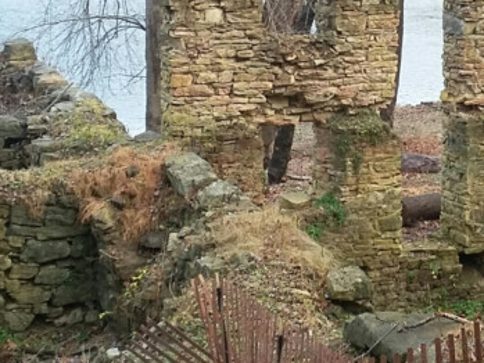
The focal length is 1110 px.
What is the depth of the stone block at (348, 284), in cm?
847.7
